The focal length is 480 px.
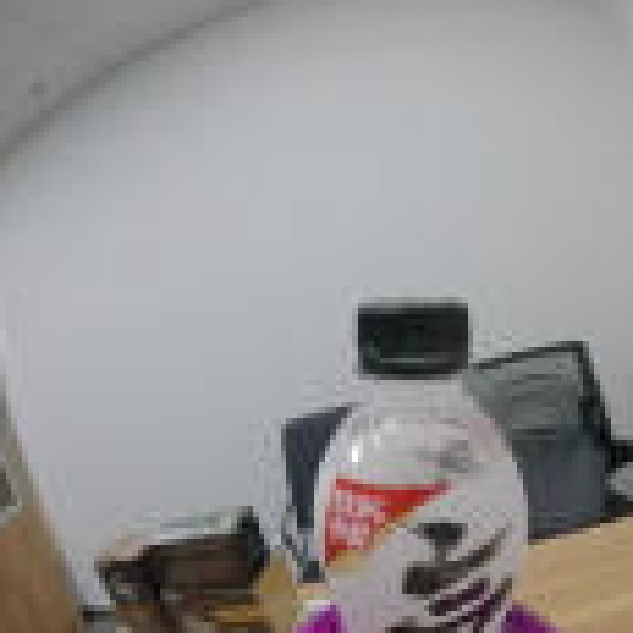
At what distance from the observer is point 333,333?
173.9cm

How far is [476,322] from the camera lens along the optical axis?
1617 mm

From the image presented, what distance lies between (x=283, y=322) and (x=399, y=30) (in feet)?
4.117

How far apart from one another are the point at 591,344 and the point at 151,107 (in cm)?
206.8

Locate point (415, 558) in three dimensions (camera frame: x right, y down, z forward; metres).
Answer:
(0.019, 0.048, 0.086)

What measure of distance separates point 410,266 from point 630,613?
4.653 feet

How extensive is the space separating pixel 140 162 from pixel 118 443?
47.63 inches

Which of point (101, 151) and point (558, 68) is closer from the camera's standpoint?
point (558, 68)

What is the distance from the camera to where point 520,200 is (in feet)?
5.176

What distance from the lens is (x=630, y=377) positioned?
1.476m

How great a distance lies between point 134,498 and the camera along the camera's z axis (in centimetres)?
197.0

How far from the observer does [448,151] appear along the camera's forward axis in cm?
163.6

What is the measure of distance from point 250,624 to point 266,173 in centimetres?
159.5

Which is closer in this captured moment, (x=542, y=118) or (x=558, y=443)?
(x=558, y=443)

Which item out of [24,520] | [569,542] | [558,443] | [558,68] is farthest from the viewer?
[24,520]

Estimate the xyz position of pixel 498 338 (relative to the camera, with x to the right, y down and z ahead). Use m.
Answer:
(0.628, 0.065, 1.599)

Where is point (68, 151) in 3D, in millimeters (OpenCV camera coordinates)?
(-1266, -872, 2035)

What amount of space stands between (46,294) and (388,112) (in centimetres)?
170.5

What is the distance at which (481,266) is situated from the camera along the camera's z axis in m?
1.612

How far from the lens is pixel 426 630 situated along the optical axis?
0.088 m

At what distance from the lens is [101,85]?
1.997 metres

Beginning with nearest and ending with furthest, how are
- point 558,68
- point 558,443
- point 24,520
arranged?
1. point 558,443
2. point 558,68
3. point 24,520
